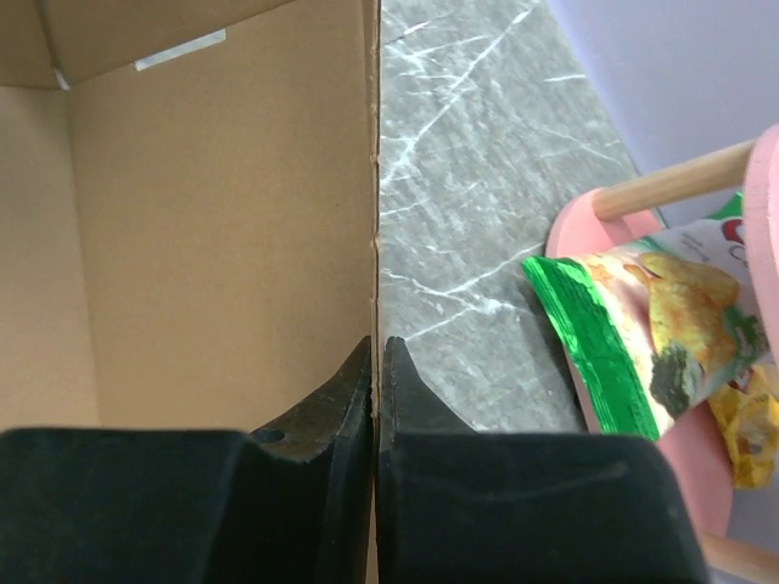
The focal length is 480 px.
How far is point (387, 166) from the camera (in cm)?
38.1
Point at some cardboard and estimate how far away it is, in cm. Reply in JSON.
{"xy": [188, 200], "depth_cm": 20.2}
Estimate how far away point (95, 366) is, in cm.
25.4
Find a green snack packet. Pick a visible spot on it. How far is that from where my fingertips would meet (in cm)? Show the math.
Where the fingertips would meet: pixel (381, 348), depth ≈ 14.9 cm
Green snack packet: pixel (655, 315), depth ≈ 36.5 cm
Forward = object depth - fingertip depth = 36.5 - 14.9 = 21.6 cm
Right of the fingertips ≈ 20.3 cm
Down from the fingertips ≈ 0.2 cm
Straight-line distance = sqrt(forward^2 + right^2 + down^2) = sqrt(21.6^2 + 20.3^2 + 0.2^2) = 29.6 cm
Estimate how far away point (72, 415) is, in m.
0.250
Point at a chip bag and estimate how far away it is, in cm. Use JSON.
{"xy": [745, 406], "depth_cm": 50.2}
